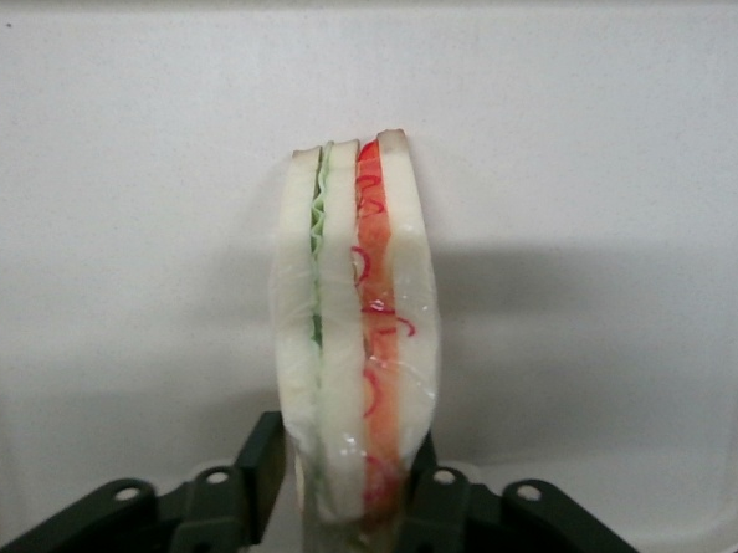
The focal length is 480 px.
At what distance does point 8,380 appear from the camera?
0.712ft

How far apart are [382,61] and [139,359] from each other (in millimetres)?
164

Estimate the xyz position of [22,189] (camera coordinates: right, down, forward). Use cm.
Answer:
(-14.1, -3.5, 19.9)

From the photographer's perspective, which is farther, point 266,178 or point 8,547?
point 266,178

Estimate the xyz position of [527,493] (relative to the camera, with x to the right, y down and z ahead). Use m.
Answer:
(0.035, 0.048, 0.105)

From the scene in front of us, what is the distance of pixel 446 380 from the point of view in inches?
8.63

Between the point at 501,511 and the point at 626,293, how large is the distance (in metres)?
0.142

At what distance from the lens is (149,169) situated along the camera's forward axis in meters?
0.198

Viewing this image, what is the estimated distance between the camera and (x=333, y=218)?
0.153 metres

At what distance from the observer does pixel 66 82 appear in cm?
19.1

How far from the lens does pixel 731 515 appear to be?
0.236 metres

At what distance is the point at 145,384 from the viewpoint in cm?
21.8

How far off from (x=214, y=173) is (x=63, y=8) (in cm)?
7.9

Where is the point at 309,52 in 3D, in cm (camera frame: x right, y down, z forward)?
(-2.3, -8.7, 18.9)

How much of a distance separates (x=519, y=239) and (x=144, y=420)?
0.615 ft

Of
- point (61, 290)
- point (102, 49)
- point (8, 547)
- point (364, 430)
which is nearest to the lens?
point (8, 547)

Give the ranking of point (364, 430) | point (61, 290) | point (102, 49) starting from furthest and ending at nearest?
point (61, 290) → point (102, 49) → point (364, 430)

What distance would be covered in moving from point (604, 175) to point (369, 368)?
5.48 inches

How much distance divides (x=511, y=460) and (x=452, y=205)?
12.6cm

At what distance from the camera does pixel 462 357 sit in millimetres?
217

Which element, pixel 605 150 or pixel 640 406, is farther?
pixel 640 406

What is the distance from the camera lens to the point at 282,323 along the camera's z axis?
138 mm

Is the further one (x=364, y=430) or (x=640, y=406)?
(x=640, y=406)
